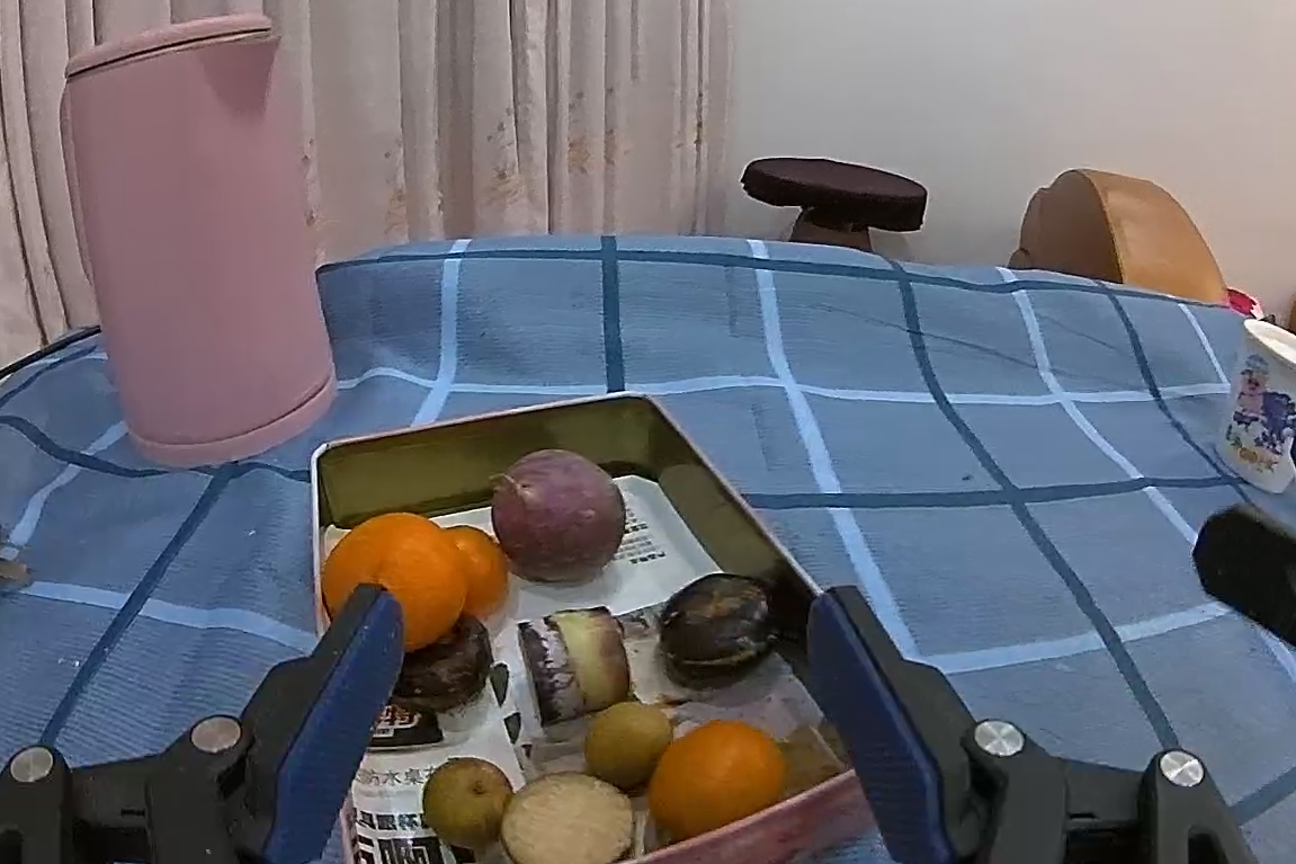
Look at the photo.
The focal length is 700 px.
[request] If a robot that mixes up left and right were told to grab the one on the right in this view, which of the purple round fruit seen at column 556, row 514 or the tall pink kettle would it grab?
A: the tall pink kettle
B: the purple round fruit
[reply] A
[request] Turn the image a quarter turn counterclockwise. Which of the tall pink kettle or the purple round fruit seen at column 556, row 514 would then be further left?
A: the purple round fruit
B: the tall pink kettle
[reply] B
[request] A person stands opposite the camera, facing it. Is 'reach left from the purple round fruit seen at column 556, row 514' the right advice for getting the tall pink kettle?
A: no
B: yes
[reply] A
